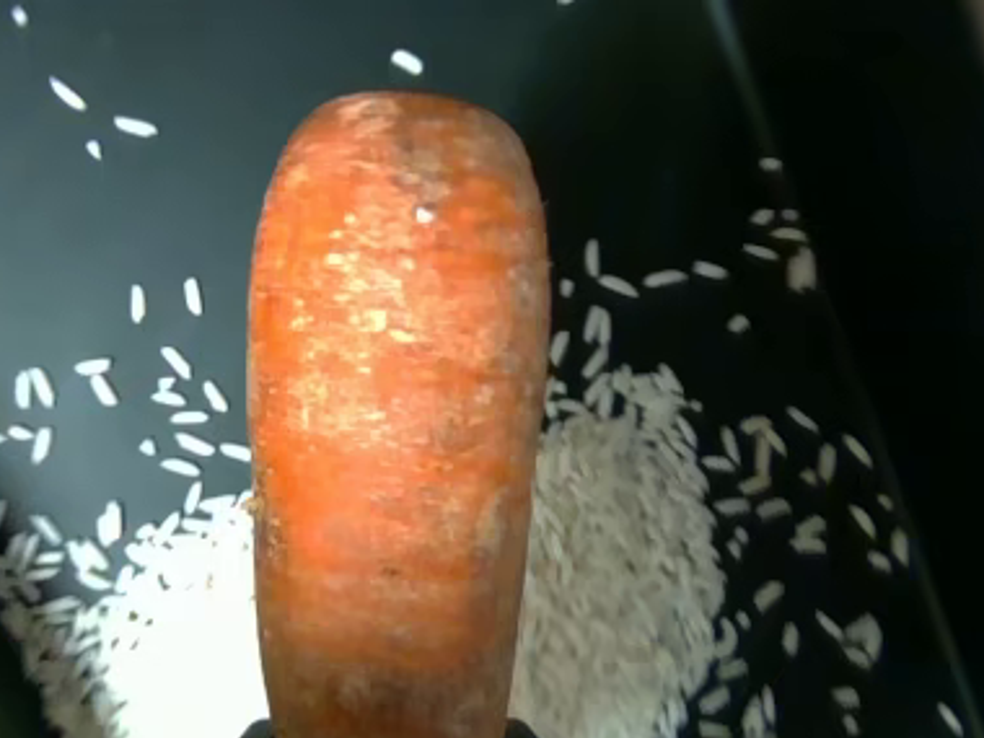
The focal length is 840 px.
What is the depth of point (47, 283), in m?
0.148
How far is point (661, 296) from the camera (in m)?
0.156
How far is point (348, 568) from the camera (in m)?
0.070
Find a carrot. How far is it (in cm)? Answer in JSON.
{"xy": [402, 249], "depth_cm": 6.6}
